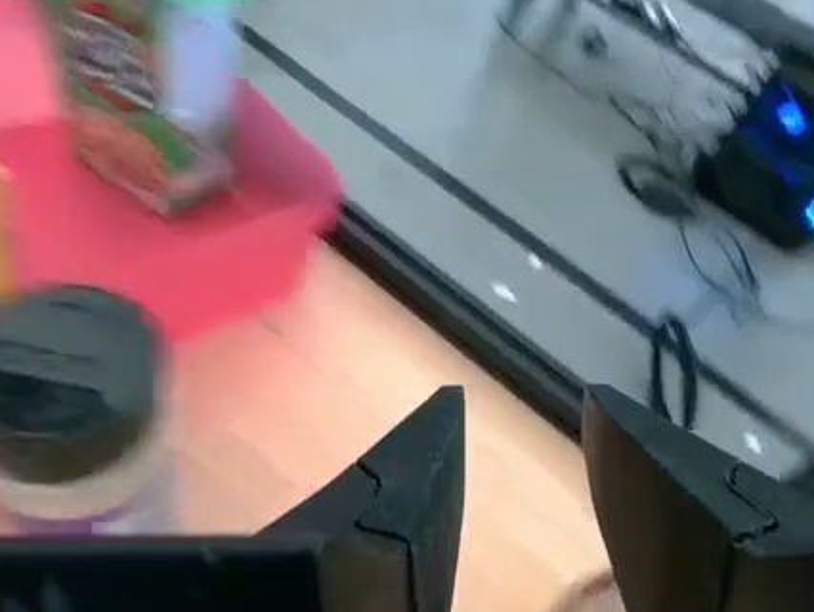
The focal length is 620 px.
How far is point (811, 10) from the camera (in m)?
2.353
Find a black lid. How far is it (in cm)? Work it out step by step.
Location: (58, 370)
Edges: (23, 296), (106, 463)
Size in the image = √((106 − 23)² + (463 − 296)²) = 186 px
True size ≈ 4.5 cm
Depth = focal length × true size / size in the image = 620 × 4.5 / 186 = 15.0 cm
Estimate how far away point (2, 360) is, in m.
0.137
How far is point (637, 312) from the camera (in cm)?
172.4
